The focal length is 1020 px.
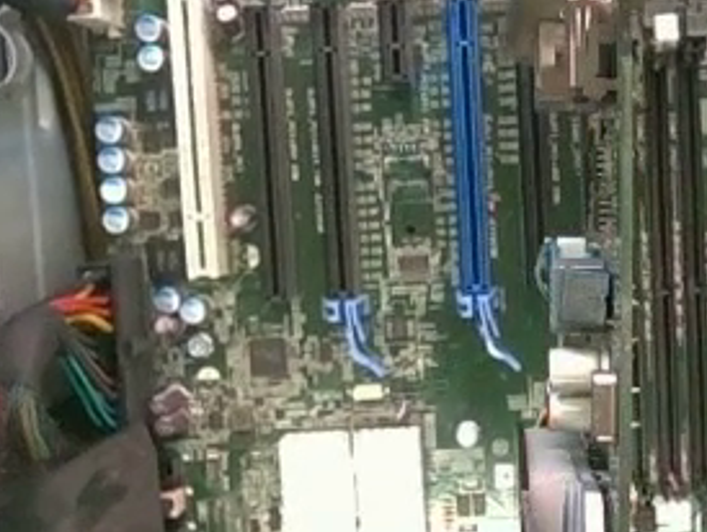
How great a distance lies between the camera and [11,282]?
0.955 feet

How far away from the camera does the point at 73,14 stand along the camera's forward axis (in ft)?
0.94

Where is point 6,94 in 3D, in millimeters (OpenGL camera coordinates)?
(-93, 47, -294)

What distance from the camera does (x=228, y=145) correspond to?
0.32 meters

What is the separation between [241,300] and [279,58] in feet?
0.25

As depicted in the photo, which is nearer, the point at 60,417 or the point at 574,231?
the point at 60,417

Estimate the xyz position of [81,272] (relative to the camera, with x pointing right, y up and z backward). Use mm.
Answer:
(-77, -2, -308)

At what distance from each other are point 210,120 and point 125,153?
1.12 inches

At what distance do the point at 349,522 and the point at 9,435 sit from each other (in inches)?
4.25

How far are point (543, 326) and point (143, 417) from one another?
12.4 cm

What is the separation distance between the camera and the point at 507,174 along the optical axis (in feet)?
1.03

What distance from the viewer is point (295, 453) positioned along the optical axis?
1.066 ft

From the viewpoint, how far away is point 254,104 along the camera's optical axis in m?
0.32

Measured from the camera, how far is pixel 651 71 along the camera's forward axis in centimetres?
30.4

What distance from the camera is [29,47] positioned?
303 millimetres

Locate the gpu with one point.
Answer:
(571, 510)
